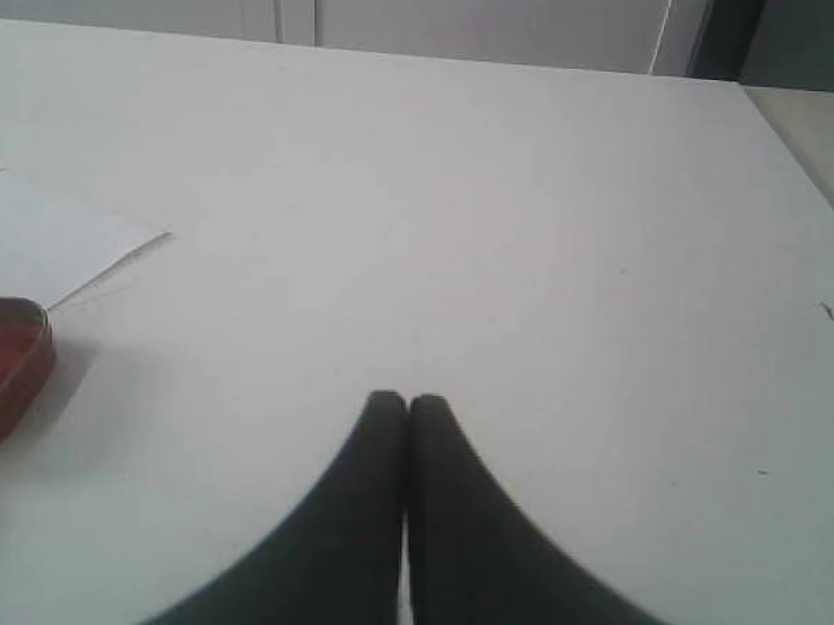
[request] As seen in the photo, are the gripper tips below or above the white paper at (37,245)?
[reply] Below.
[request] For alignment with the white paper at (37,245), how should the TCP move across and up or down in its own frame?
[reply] Left: 23 cm, down: 8 cm.
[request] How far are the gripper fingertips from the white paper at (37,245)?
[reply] 40 cm.
